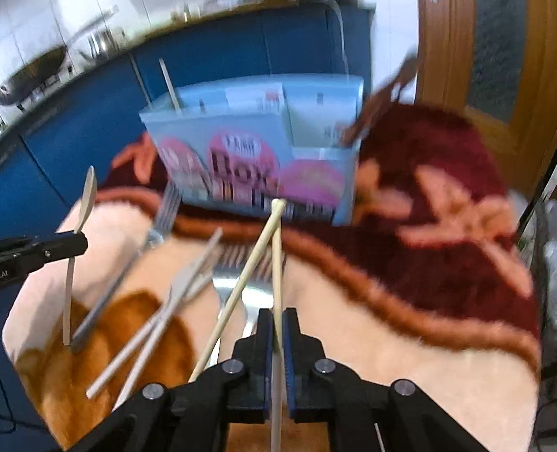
In camera coordinates, the point at (217, 253) has a depth of 9 in.
The photo places the point at (110, 269) at a depth of 9 in.
The estimated depth of the point at (337, 375) from the camera is 3 in.
The estimated depth of the point at (335, 381) from the camera is 3 in.
The z-distance from the camera to the point at (358, 97) is 7 in.
Seen from the camera, the point at (117, 258) lies at a depth of 9 in.
Measured point to point, the point at (335, 381) and the point at (358, 97) are 8 in apart.
The estimated depth of the point at (101, 321) from the camera is 7 in.
